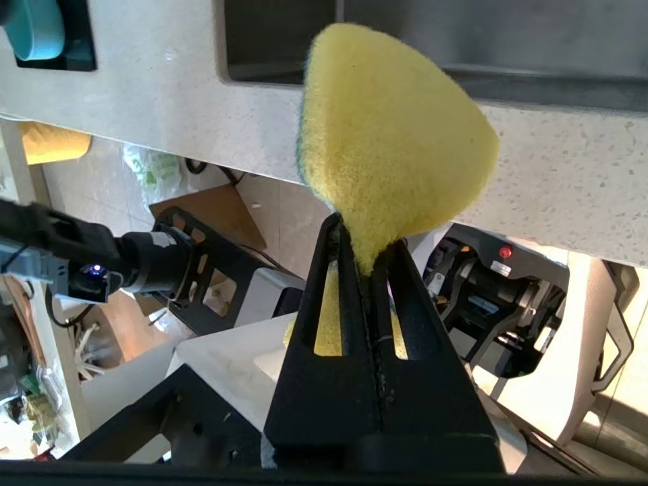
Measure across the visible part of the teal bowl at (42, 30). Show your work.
Actual size ≈ 9.6 cm
Edge pixels: (5, 30), (64, 30)
Size in the image = 64 - 5 = 59 px
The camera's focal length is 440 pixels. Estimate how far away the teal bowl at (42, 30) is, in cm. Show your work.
Distance = focal length * actual size / size in the image = 440 * 9.6 / 59 = 71.6 cm
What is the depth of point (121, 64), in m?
0.620
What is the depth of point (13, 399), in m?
1.491
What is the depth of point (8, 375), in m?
1.374
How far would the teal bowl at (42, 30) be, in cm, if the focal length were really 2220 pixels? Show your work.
Distance = focal length * actual size / size in the image = 2220 * 9.6 / 59 = 361.2 cm
